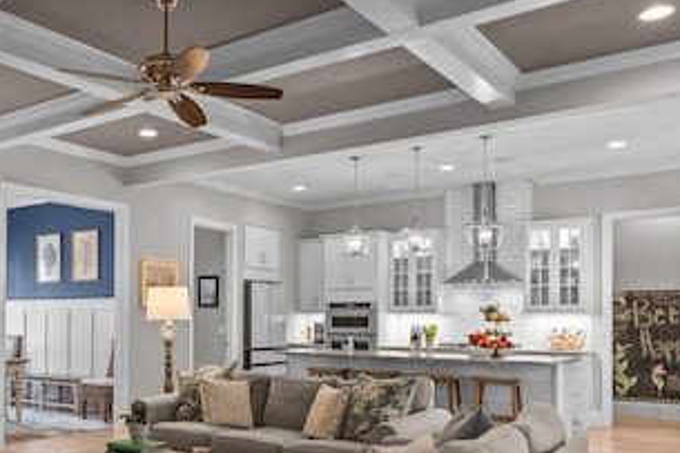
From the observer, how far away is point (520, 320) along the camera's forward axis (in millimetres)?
9741

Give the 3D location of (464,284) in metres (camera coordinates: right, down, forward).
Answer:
(1.49, 0.76, 9.65)

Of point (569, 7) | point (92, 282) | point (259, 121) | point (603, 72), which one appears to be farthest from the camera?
point (92, 282)

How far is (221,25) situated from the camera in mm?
4550

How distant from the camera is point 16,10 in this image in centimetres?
415

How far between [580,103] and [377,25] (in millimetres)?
1906

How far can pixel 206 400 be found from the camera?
17.1 feet

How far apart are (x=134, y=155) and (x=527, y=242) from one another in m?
4.89

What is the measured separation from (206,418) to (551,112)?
323 cm

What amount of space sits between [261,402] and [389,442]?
1.54 m

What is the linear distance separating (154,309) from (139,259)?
56.7 inches

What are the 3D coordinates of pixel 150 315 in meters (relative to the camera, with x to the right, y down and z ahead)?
(-1.76, 0.82, 6.65)

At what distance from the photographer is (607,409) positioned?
9013 mm

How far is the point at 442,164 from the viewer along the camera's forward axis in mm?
8753

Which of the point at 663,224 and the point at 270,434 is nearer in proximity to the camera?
the point at 270,434

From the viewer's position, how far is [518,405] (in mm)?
7128

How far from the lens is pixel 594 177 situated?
9.48 meters

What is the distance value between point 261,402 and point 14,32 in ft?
9.83

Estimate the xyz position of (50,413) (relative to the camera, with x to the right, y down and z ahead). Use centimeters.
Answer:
(-358, 231, 852)

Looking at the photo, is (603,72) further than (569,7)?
Yes

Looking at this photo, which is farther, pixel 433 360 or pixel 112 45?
pixel 433 360

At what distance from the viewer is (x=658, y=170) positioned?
30.1 feet

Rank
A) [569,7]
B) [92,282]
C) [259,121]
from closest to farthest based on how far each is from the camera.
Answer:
[569,7] < [259,121] < [92,282]
